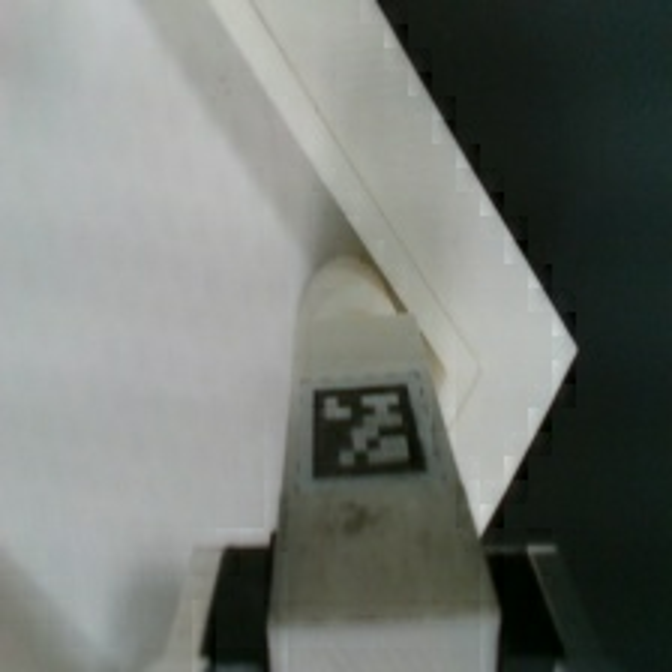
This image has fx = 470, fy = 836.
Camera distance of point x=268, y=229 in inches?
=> 5.8
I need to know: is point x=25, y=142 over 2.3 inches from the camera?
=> Yes
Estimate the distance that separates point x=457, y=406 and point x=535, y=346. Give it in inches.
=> 0.9
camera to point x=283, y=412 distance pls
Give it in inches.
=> 6.2
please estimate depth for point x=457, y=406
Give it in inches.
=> 5.3
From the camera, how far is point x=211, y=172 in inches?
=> 5.7
